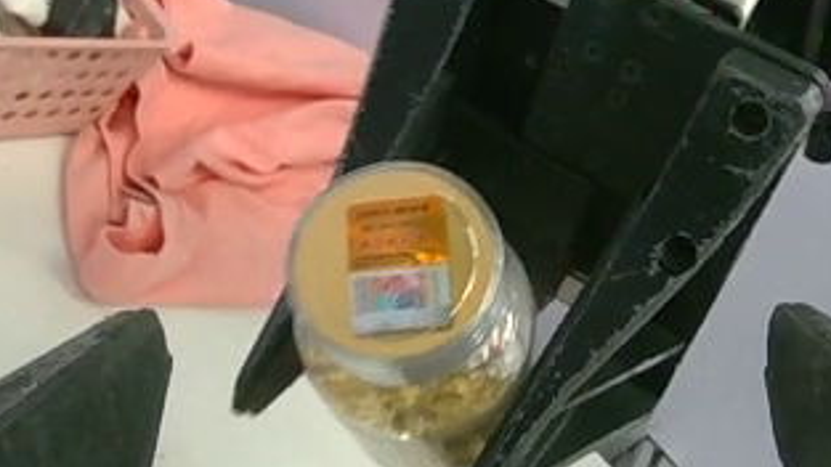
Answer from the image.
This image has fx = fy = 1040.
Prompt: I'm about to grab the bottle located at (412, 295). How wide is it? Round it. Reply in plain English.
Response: roughly 4 cm

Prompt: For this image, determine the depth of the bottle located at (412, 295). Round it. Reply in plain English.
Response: Somewhere near 18 cm.

